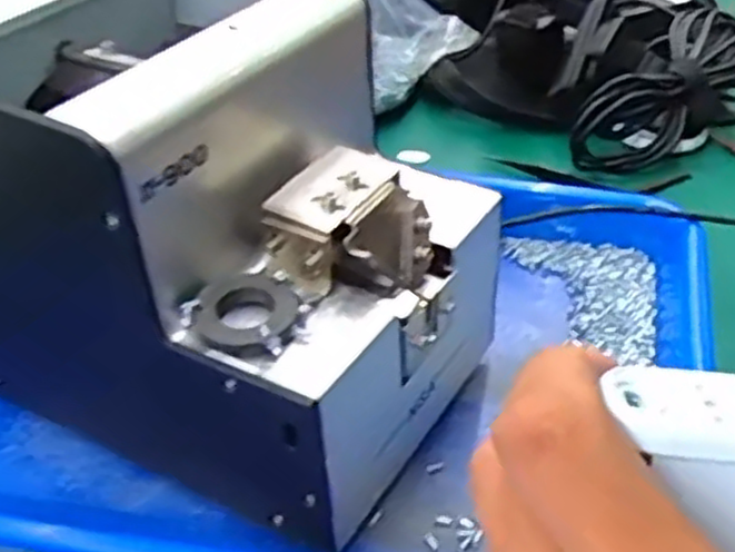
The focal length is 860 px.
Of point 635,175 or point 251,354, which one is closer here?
point 251,354

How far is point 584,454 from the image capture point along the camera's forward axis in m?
0.134

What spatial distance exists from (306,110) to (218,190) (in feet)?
0.147

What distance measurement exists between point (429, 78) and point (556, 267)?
8.10 inches

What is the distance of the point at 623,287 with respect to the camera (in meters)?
0.398

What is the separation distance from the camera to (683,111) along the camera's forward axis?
49.8cm

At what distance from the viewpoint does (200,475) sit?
31.7cm

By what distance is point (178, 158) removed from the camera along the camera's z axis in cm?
24.2

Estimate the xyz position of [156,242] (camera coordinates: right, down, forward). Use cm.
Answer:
(-5.8, -0.9, 24.7)

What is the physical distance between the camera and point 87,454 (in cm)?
32.7

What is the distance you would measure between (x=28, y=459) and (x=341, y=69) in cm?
18.4

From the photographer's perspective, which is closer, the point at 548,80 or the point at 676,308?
the point at 676,308

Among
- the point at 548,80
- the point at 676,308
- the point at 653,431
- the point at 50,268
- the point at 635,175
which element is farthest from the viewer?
the point at 548,80

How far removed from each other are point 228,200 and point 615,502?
17.3 cm

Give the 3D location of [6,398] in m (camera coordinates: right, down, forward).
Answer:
(-0.140, 0.048, 0.346)

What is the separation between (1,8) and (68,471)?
0.170m

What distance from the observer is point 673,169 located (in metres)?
0.492

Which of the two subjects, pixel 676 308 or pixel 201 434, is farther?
pixel 676 308

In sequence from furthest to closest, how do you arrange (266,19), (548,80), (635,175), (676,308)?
(548,80) > (635,175) > (676,308) > (266,19)

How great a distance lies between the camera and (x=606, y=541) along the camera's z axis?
12.9 cm

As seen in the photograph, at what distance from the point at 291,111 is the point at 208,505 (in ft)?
0.456

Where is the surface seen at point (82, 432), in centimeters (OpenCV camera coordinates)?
(-10.7, 6.0, 33.5)

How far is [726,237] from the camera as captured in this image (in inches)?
15.76
